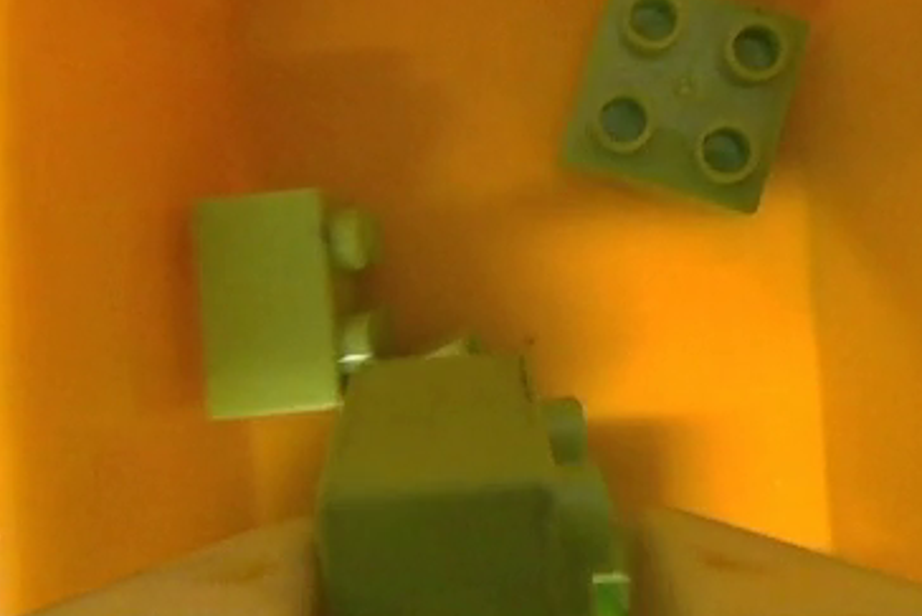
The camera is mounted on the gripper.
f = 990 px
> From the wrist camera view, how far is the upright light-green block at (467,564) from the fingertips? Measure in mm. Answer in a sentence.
The distance separating the upright light-green block at (467,564) from the fingertips is 17mm.
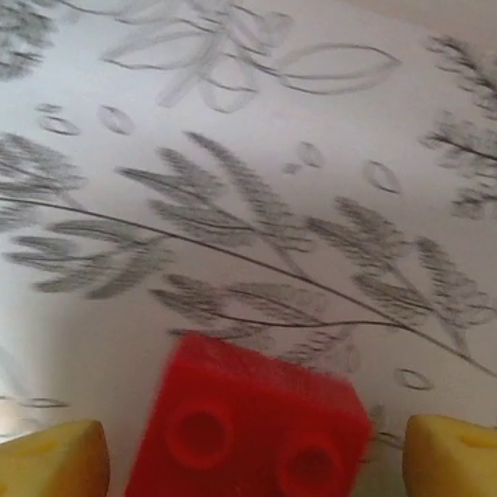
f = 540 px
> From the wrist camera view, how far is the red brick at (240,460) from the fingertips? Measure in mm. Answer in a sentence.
The distance separating the red brick at (240,460) from the fingertips is 19mm.
